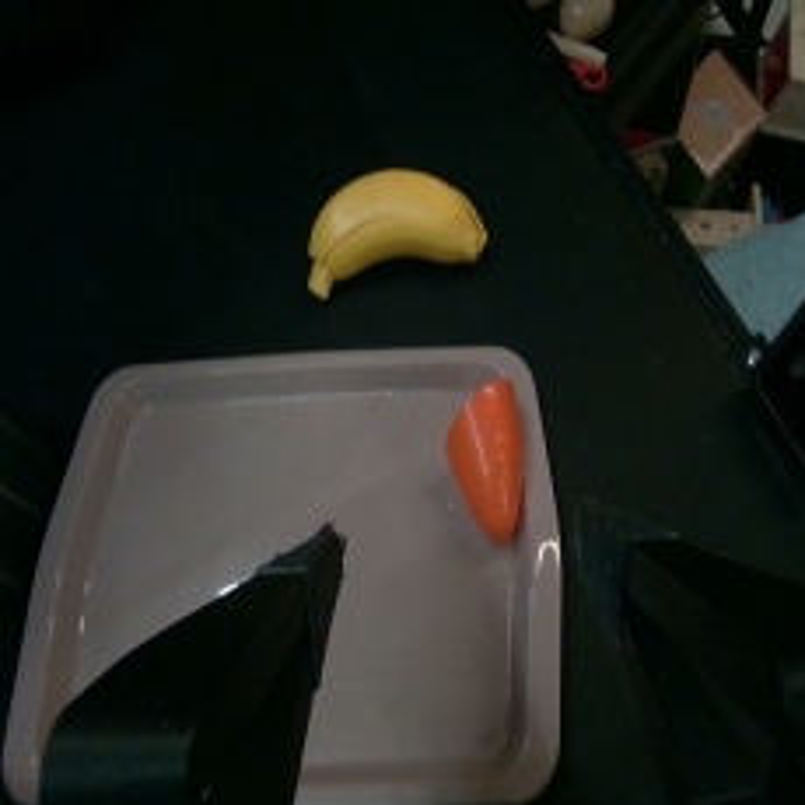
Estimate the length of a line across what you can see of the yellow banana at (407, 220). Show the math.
True size ≈ 9.0 cm
Opposite edges: (308, 246), (471, 204)
Size in the image = √((471 − 308)² + (246 − 204)²) = 168 px
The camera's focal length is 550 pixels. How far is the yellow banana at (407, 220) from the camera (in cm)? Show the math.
Depth = focal length × true size / size in the image = 550 × 9.0 / 168 = 29.5 cm
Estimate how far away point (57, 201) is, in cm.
35.1
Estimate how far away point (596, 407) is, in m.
0.28
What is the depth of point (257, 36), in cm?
39.5
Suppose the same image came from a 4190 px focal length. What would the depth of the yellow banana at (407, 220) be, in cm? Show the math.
Depth = focal length × true size / size in the image = 4190 × 9.0 / 168 = 224.5 cm
